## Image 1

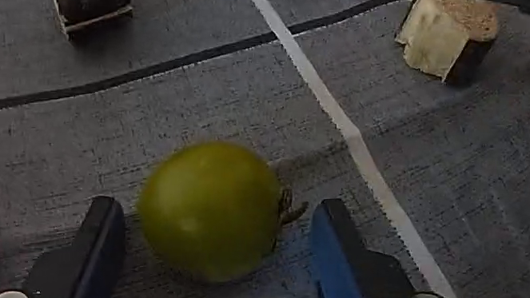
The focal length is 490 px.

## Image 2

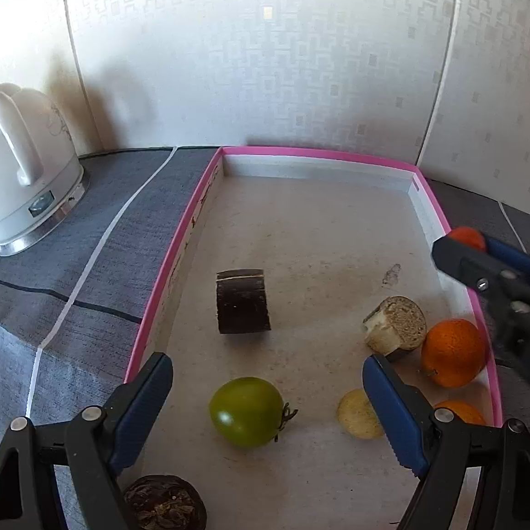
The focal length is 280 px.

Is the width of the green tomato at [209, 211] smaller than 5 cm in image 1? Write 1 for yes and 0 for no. 1
